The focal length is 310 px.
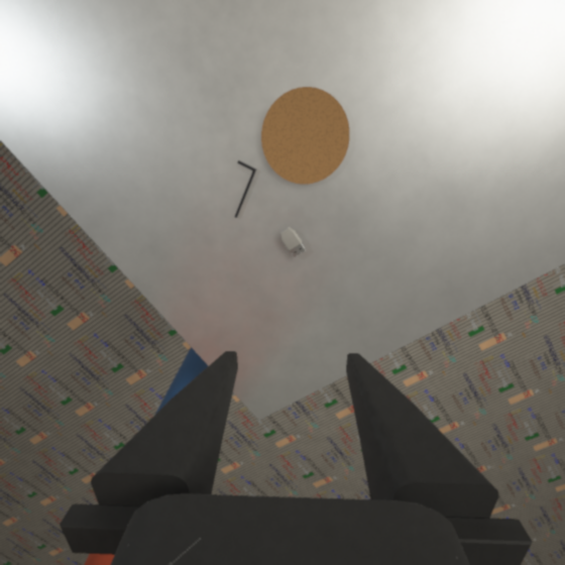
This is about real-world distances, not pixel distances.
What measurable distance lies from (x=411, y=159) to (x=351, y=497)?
1803mm

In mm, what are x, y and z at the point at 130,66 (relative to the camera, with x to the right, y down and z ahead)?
(-144, -205, 294)

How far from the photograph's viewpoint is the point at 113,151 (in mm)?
323

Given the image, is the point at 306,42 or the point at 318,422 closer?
the point at 306,42

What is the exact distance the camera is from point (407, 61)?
0.940 feet

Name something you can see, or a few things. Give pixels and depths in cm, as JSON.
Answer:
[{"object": "hex key", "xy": [247, 187], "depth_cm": 33.0}, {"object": "coaster", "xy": [305, 135], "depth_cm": 30.9}, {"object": "plug", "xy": [292, 241], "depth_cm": 34.6}]

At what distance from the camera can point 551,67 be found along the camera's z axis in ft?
0.94

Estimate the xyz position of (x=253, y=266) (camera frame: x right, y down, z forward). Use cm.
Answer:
(-3.4, -1.8, 36.6)

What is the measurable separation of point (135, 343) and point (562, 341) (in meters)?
1.72

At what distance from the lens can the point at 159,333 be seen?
1.26 meters

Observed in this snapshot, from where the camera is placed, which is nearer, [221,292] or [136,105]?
[136,105]

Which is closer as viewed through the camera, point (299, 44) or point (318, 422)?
point (299, 44)

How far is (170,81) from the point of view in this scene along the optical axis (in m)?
0.30

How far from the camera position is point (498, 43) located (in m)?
0.28

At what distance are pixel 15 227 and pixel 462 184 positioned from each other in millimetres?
1394

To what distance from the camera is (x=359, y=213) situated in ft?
1.11

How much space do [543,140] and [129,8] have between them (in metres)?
0.41

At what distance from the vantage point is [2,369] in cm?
135.4
